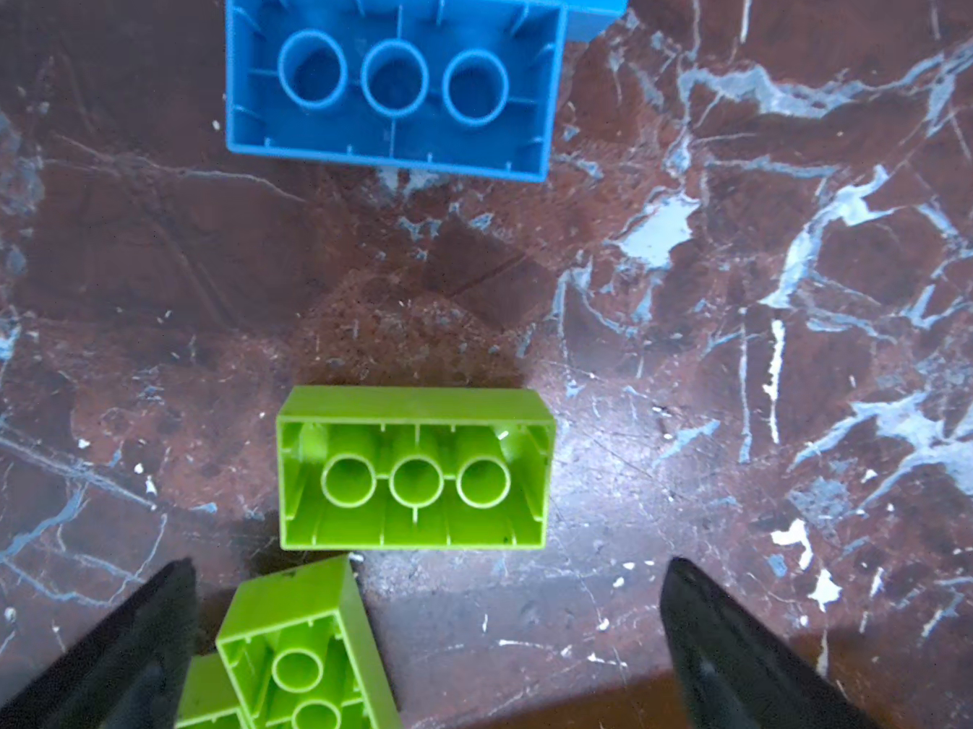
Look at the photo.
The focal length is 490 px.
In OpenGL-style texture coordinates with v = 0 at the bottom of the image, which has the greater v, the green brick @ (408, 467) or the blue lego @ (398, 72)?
The blue lego.
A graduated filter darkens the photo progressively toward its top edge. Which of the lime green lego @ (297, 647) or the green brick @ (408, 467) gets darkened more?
The green brick.
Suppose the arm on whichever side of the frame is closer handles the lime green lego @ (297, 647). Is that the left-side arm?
Yes.
